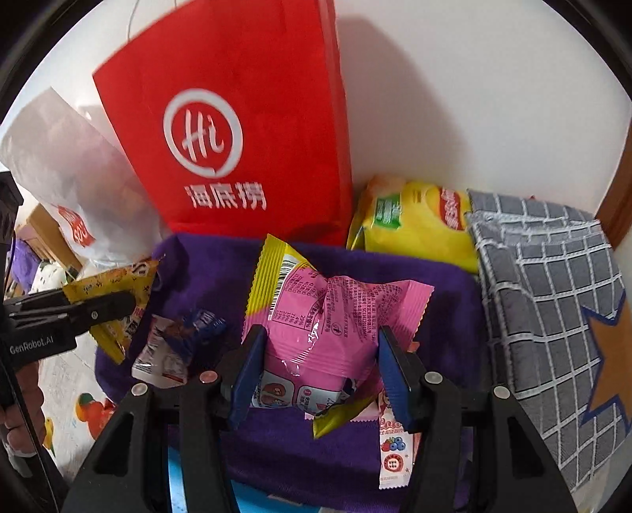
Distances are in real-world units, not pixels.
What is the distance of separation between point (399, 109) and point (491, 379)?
28.1cm

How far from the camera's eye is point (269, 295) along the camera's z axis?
4.85 inches

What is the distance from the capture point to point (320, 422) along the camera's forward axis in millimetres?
106

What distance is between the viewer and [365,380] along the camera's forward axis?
11.0 centimetres

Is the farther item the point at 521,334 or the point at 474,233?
the point at 474,233

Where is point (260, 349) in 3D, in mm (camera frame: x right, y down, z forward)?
(-25, 34, 97)

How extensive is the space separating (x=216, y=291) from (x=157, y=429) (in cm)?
20.5

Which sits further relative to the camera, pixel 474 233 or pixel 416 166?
pixel 416 166

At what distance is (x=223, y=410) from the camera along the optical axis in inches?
2.39

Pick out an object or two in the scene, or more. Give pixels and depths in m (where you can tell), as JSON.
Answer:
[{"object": "grey checked cloth", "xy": [553, 296]}, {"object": "pink snack packet", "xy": [328, 316], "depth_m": 0.099}, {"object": "blue-and-white wrapped candy", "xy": [177, 347], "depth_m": 0.182}, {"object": "thin berry-print sachet", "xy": [393, 446], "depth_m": 0.120}, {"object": "yellow chip bag", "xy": [414, 225], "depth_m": 0.224}]

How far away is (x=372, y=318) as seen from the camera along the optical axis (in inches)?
4.16

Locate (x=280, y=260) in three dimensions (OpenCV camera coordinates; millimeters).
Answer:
(-22, -4, 131)

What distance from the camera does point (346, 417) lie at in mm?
106

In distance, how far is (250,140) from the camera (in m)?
0.158

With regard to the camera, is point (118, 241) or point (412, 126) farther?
point (118, 241)

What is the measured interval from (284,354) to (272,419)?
0.344 ft

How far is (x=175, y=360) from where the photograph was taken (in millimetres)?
177

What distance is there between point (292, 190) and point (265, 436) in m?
0.198
